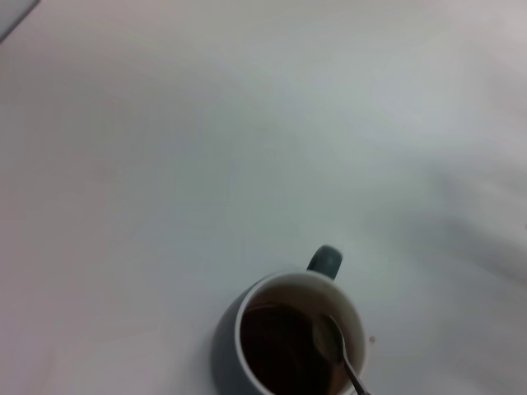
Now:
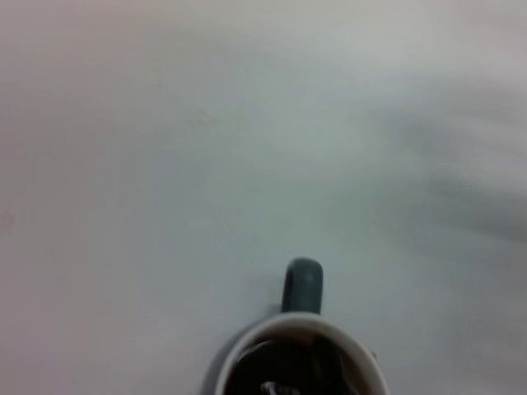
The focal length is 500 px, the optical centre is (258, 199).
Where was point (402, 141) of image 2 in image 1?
[420, 182]
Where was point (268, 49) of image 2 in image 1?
[326, 90]
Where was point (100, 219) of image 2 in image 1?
[172, 186]
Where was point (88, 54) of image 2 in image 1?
[186, 63]
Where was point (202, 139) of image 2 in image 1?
[262, 145]
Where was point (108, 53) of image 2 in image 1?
[201, 65]
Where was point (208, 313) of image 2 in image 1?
[243, 277]
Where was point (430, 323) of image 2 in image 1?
[417, 327]
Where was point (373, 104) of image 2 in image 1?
[402, 149]
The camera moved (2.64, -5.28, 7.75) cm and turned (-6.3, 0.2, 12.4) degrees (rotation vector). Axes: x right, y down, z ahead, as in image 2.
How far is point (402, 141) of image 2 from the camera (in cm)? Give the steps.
Same point in image 1: (420, 182)
Lens distortion: small
Corrected for the turn = (420, 182) rotated by (6.3, -0.2, -12.4) degrees = (407, 92)
Parallax in y = 92 - 141 = -49 px
Pixels from centre = 92 - 199 = -107 px
Depth = (focal length · move down - pixels from centre · move ahead) / parallax = (500 · (-5.28) - (-107) · 7.75) / (-49) = (-2640 - (-829.25)) / (-49) = -1810.75 / (-49) = 37.0 cm
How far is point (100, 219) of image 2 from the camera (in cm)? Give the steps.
Same point in image 1: (172, 186)
Lens distortion: small
Corrected for the turn = (172, 186) rotated by (6.3, -0.2, -12.4) degrees = (163, 150)
Parallax in y = 150 - 219 = -69 px
Pixels from centre = 150 - 199 = -49 px
Depth = (focal length · move down - pixels from centre · move ahead) / parallax = (500 · (-5.28) - (-49) · 7.75) / (-69) = (-2640 - (-379.75)) / (-69) = -2260.25 / (-69) = 32.8 cm
